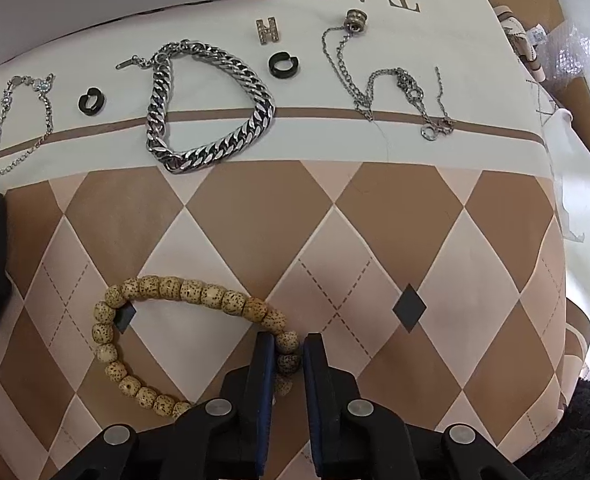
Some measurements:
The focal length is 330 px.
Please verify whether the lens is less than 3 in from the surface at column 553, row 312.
no
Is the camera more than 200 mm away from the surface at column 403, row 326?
no
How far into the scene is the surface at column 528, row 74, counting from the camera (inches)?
The z-distance from the camera to the surface at column 528, row 74 is 16.1 in.
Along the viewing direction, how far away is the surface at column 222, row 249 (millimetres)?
The estimated depth of the surface at column 222, row 249 from the camera is 121 mm.
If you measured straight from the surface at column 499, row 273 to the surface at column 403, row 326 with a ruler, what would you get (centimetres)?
Taking depth into account, the surface at column 499, row 273 and the surface at column 403, row 326 are 5.0 cm apart.
